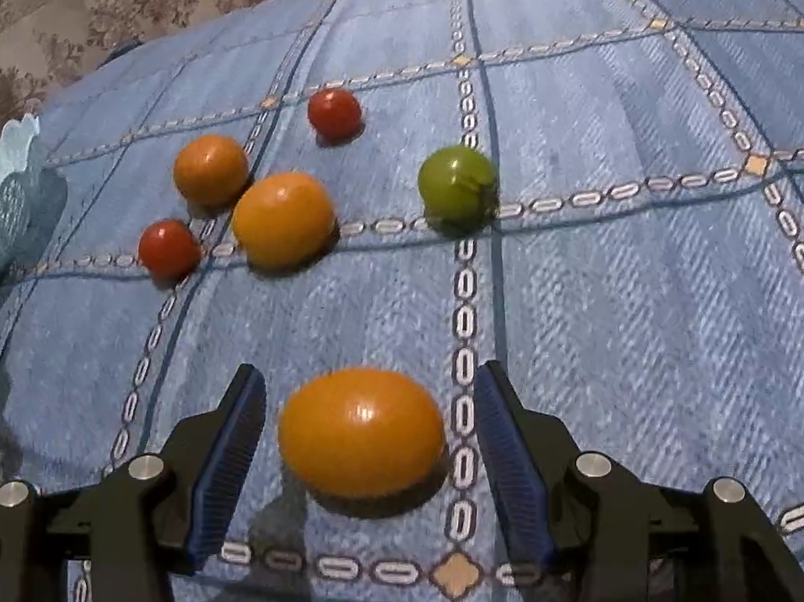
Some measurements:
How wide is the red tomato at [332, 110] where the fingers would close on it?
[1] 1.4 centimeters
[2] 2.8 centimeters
2
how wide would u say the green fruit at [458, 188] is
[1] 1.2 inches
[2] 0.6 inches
1
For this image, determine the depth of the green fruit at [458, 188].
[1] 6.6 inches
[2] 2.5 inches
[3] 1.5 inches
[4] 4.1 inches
1
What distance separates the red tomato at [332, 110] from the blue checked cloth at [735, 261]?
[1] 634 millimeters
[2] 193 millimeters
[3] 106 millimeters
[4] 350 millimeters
2
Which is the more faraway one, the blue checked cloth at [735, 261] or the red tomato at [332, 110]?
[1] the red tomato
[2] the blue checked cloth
1
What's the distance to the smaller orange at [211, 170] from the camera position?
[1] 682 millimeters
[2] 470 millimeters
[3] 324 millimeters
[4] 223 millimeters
4
